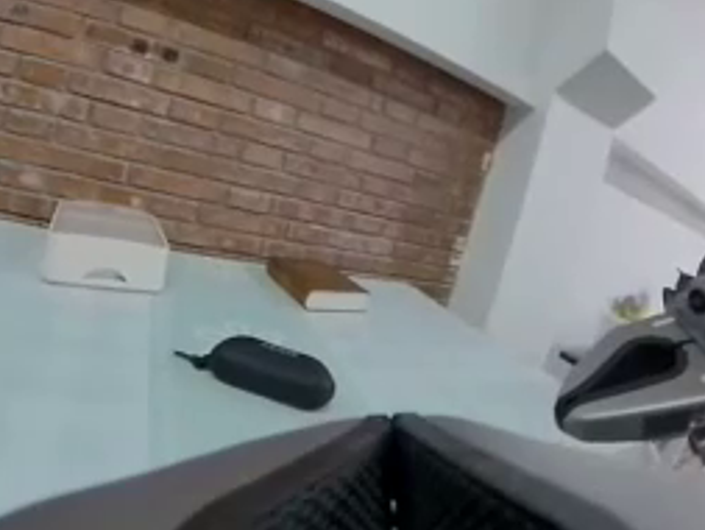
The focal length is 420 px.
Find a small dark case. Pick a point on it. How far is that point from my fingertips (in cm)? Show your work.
Where the fingertips would meet: at (406, 408), depth ≈ 11.0 cm
Small dark case: at (263, 369), depth ≈ 48.4 cm
Ahead = object depth - fingertip depth = 48.4 - 11.0 = 37.4 cm
Right of the fingertips ≈ -14.6 cm
Down from the fingertips ≈ 13.5 cm
Total distance = √(ahead² + right² + down²) = √(37.4² + (-14.6)² + 13.5²) = 42.4 cm
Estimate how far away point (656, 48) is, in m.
1.238
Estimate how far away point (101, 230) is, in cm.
64.6
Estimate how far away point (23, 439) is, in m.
0.275
